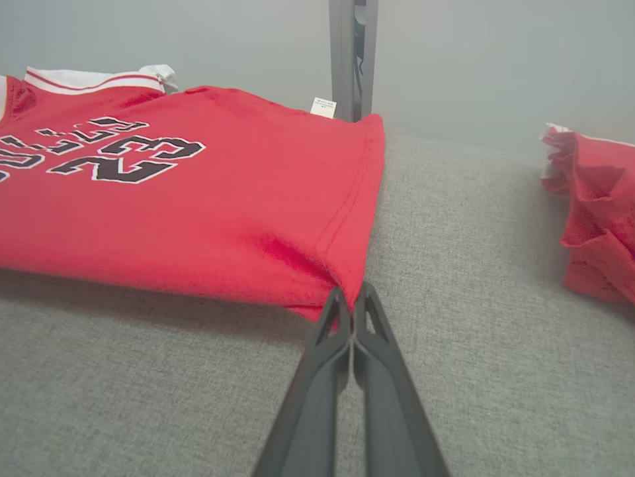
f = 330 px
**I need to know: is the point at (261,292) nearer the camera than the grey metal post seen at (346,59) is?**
Yes

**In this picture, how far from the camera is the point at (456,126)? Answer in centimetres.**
Roughly 52.9 cm.

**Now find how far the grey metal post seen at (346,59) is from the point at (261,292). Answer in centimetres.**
Just about 50.2 cm.

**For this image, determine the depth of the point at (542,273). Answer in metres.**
Its depth is about 0.164 m.

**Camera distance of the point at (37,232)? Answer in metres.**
It's about 0.174 m away.

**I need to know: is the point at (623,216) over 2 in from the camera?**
Yes

